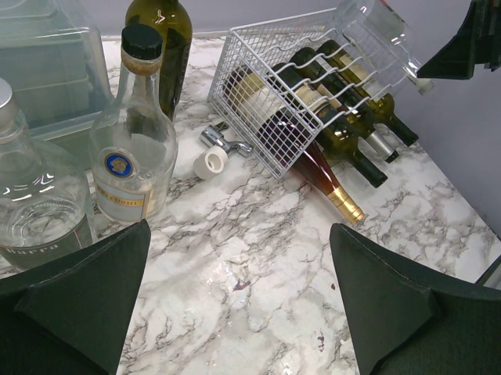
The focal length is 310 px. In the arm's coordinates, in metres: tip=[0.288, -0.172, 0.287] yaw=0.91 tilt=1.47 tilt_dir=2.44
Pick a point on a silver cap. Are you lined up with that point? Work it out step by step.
Silver cap: pixel (9, 108)
Spot straight below the gripper: (168, 327)
Gap right in the image ≈ -0.132 m
Gap up in the image ≈ 0.072 m
Image right, in the arm's axes = (cos(yaw), sin(yaw)) = (cos(0.91), sin(0.91)) = (0.614, 0.790)
Image up, in the arm's axes = (-sin(yaw), cos(yaw)) = (-0.790, 0.614)
Move = gap right × image right + gap up × image up = -0.132 × (0.614, 0.790) + 0.072 × (-0.790, 0.614) = (-0.138, -0.060) m
Goal = tip + move = (0.288, -0.172) + (-0.138, -0.060) = (0.150, -0.232) m
Distance to move = √((-0.138)² + (-0.060)²) = 0.150 m
Lined up (within 0.02 m)? 0.150 ≥ 0.02, so no
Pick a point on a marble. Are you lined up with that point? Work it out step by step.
Marble: pixel (239, 298)
Spot straight below the gripper: (168, 327)
Gap right in the image ≈ 0.086 m
Gap up in the image ≈ 0.041 m
Image right, in the arm's axes = (cos(yaw), sin(yaw)) = (cos(0.91), sin(0.91)) = (0.614, 0.790)
Image up, in the arm's axes = (-sin(yaw), cos(yaw)) = (-0.790, 0.614)
Move = gap right × image right + gap up × image up = 0.086 × (0.614, 0.790) + 0.041 × (-0.790, 0.614) = (0.020, 0.093) m
Goal = tip + move = (0.288, -0.172) + (0.020, 0.093) = (0.308, -0.079) m
Distance to move = √(0.020² + 0.093²) = 0.095 m
Lined up (within 0.02 m)? 0.095 ≥ 0.02, so no
